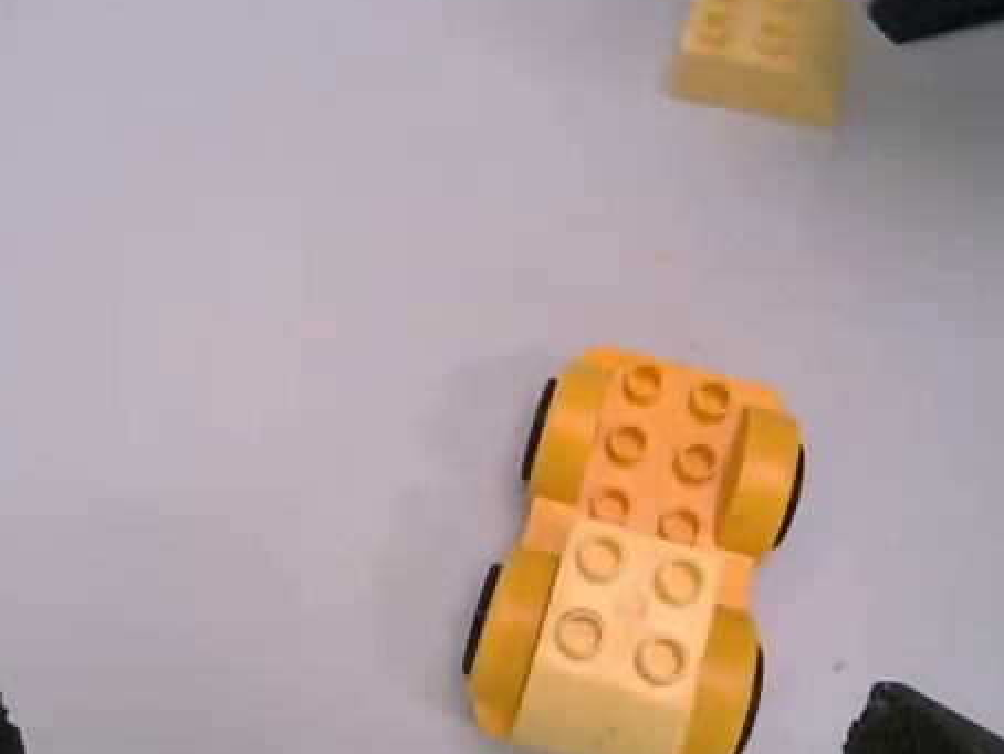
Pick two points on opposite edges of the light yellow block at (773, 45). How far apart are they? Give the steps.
Real size ≈ 4.6 cm
Opposite edges: (687, 28), (845, 60)
Apparent size = √((845 - 687)² + (60 - 28)²) = 161 px
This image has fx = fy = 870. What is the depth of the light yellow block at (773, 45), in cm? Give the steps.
Depth = focal length · real size / apparent size = 870 · 4.6 / 161 = 24.9 cm
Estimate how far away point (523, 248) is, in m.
0.246
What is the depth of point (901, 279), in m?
0.232
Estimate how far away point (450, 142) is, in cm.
26.1
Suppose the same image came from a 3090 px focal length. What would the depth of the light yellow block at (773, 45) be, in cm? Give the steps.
Depth = focal length · real size / apparent size = 3090 · 4.6 / 161 = 88.3 cm
